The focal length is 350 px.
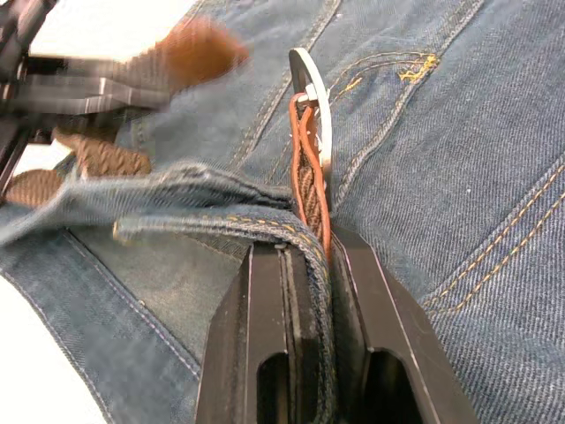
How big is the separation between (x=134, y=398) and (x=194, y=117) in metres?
0.157

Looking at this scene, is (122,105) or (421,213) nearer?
(421,213)

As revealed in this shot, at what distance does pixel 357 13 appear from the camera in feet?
0.649

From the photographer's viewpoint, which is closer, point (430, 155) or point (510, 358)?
point (510, 358)

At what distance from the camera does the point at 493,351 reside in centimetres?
8.0

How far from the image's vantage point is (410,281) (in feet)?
0.325

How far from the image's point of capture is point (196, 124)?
0.212 meters

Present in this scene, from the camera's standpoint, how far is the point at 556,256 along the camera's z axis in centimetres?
8.7

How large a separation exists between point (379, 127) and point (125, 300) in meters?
0.127

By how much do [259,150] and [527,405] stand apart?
13.8cm

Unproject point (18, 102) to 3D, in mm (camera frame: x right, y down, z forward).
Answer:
(-109, -44, 141)

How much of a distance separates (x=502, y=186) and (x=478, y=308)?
38 millimetres

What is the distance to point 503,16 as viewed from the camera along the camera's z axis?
0.138 m

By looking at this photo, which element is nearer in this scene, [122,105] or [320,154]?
[320,154]

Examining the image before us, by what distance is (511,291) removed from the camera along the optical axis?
8.7cm

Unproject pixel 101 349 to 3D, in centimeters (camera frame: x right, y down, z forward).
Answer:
(-7.4, 5.7, 13.9)

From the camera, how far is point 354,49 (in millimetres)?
179
